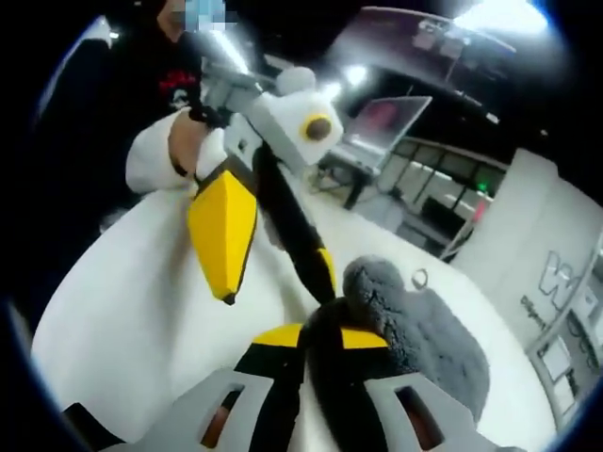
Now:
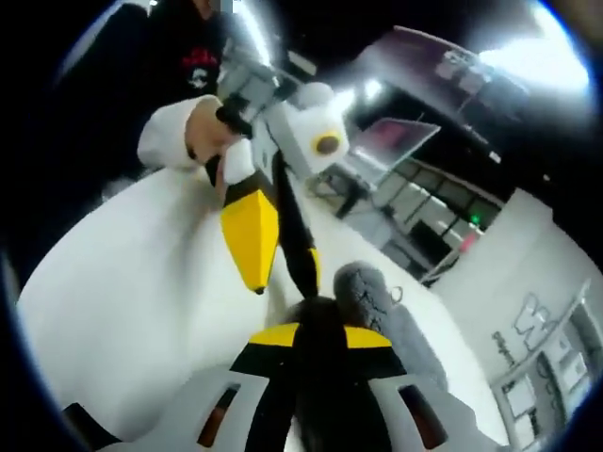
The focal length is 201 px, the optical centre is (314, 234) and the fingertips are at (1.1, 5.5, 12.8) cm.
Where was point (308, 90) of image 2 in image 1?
[287, 77]
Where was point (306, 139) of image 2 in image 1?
[293, 126]
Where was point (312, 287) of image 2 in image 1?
[327, 290]
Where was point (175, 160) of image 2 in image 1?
[166, 181]
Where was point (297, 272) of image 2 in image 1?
[306, 276]
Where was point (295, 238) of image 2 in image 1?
[299, 239]
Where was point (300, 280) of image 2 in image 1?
[310, 284]
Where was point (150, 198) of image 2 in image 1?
[140, 221]
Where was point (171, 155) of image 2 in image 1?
[161, 177]
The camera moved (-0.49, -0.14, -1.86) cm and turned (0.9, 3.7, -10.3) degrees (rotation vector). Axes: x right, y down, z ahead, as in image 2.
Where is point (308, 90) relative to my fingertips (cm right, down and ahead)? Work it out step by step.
Match in image 1: (287, 77)
Lens distortion: too large to triangulate
Estimated depth ≈ 14.8 cm
Right of the camera ≈ -0.5 cm
Down from the camera ≈ -13.1 cm
Offset = (right, down, depth) - fingertips = (-0.5, -13.1, 14.8) - (1.1, 5.5, 12.8) = (-1.6, -18.6, 2.0) cm
Between the fingers? no
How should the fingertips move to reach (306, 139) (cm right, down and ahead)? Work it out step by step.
Match in image 1: (293, 126)
Lens distortion: too large to triangulate
Estimated depth ≈ 16.3 cm
Right of the camera ≈ -0.7 cm
Down from the camera ≈ -8.4 cm
Offset = (right, down, depth) - fingertips = (-0.7, -8.4, 16.3) - (1.1, 5.5, 12.8) = (-1.8, -13.9, 3.5) cm
Between the fingers? no
